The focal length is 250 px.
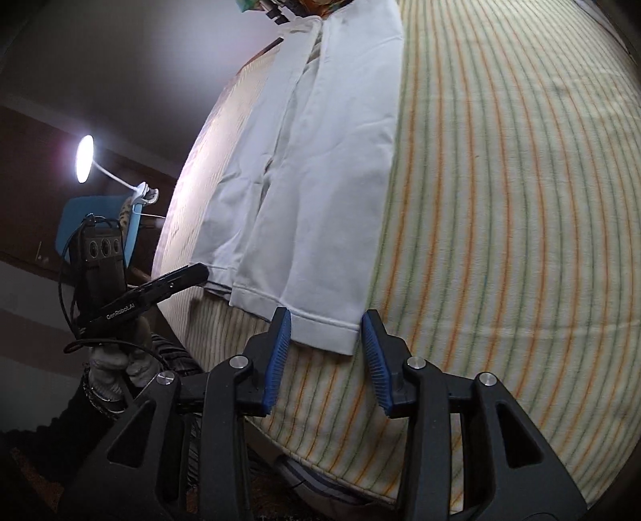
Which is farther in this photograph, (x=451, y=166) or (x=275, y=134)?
(x=275, y=134)

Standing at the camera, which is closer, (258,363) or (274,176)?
(258,363)

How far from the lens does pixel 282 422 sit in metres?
0.139

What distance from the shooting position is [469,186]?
0.095m

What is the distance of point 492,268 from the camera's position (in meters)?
0.081

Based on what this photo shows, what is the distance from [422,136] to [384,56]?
0.333 ft

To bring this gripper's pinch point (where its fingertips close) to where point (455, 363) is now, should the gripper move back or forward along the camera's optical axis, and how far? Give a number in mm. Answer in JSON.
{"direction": "back", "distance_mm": 47}

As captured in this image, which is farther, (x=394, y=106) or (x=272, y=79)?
(x=272, y=79)

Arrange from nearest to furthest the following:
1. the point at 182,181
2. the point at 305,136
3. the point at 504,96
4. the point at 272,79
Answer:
the point at 504,96 < the point at 305,136 < the point at 272,79 < the point at 182,181

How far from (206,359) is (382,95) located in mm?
279

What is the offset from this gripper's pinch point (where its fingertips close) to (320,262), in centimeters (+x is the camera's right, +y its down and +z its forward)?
(-0.2, -3.3, 0.1)

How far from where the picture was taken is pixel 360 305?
11.7cm

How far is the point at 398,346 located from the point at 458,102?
12.9 cm

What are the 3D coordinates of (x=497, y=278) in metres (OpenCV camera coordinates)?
(0.069, 0.009, 0.079)

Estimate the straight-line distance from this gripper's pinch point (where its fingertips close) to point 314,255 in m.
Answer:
0.037

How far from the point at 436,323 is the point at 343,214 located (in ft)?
0.240

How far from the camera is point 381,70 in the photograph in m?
0.143

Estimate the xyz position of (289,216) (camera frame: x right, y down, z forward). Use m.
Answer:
(-0.021, -0.026, 0.160)

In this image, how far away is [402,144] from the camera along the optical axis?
123 mm

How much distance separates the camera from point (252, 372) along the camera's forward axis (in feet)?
0.236

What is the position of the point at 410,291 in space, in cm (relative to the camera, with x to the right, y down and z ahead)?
(4.0, 1.6, 10.6)

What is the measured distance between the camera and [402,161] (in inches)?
4.81

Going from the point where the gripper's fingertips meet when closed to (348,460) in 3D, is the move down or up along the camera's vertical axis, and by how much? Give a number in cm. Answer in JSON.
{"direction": "down", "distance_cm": 7.9}

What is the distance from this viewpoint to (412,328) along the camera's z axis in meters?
0.101

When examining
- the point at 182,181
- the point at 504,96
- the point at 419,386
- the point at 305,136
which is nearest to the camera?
the point at 419,386

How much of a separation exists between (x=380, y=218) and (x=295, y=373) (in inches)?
4.16

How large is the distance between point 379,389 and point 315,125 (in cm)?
17.3
